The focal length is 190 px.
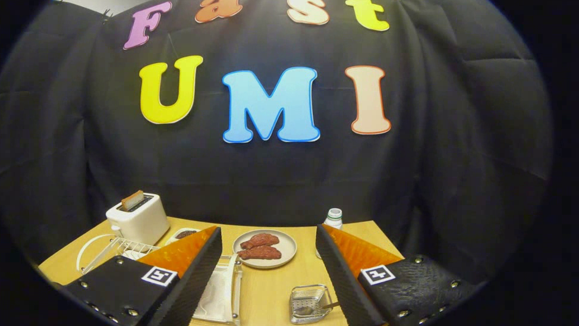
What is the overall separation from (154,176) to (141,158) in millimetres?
104

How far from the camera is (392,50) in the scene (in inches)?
24.06

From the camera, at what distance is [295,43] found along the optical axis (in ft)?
1.965

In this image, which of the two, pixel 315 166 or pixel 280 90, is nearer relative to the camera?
pixel 280 90

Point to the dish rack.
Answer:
(115, 250)

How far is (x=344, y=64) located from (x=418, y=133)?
0.450m

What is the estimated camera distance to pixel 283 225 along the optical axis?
74.9 centimetres

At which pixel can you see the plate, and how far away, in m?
[285,250], 0.564 m

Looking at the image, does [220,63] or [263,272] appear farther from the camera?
[220,63]

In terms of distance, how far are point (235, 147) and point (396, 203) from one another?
73.0 cm

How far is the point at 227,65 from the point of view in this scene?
60.1cm

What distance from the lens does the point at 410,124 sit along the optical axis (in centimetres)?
68.2

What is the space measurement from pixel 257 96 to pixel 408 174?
71.3cm

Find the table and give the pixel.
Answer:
[267,301]

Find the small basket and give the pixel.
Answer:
(310, 304)

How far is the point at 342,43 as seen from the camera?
606 millimetres

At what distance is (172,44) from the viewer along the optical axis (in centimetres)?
55.1

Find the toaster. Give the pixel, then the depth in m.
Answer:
(138, 219), 0.433 m

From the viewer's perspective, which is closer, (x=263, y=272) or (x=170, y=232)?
(x=263, y=272)

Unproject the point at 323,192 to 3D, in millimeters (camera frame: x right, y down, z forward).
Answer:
(128, 128, 724)

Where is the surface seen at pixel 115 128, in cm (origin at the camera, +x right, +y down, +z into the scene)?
(-77.4, -16.4, 59.5)

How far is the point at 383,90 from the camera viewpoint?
647 millimetres
